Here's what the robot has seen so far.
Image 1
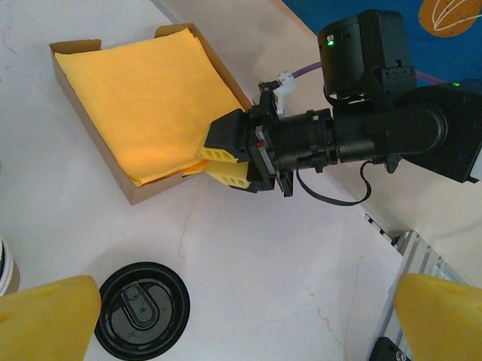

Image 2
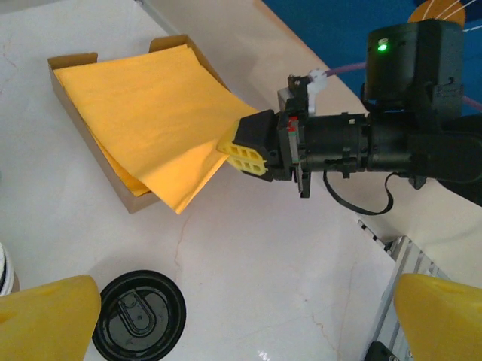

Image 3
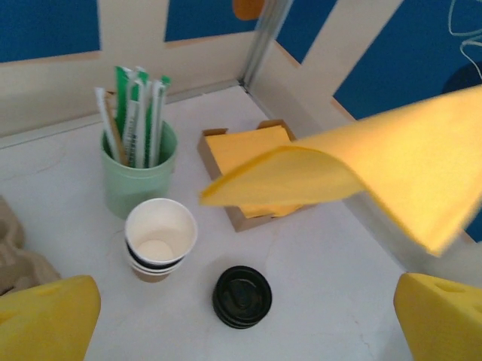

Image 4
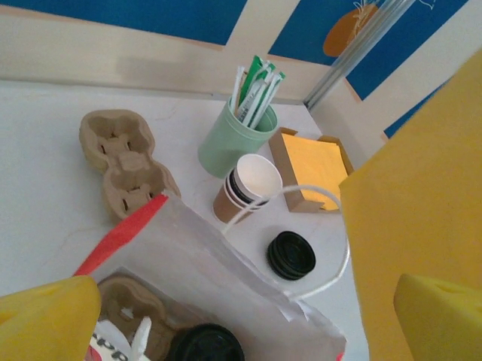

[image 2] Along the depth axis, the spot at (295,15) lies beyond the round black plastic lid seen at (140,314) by 145 millimetres.
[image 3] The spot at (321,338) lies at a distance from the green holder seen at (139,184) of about 390 millimetres.
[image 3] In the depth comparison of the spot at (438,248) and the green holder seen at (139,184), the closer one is the spot at (438,248).
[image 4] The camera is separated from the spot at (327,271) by 626 millimetres.
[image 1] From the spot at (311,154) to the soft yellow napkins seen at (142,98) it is 236 millimetres.
